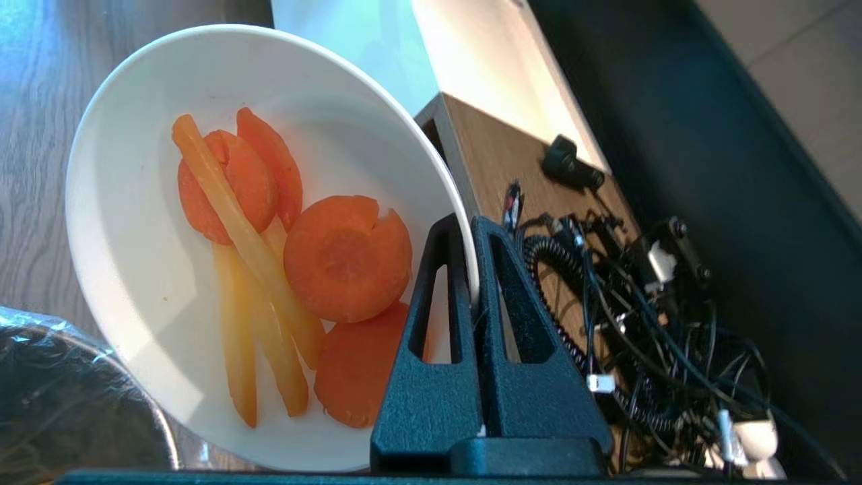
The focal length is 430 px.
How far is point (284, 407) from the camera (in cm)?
15.3
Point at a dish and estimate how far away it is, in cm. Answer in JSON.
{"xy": [135, 269], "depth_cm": 14.5}
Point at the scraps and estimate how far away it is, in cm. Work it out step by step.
Location: (343, 259)
Opposite edges: (272, 128), (346, 423)
Apparent size = √((346 − 272)² + (423 − 128)²) = 304 px
Physical size ≈ 10.3 cm
Depth = focal length × physical size ÷ apparent size = 430 × 10.3 ÷ 304 = 14.6 cm
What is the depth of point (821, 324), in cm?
52.4
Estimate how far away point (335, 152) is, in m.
0.145
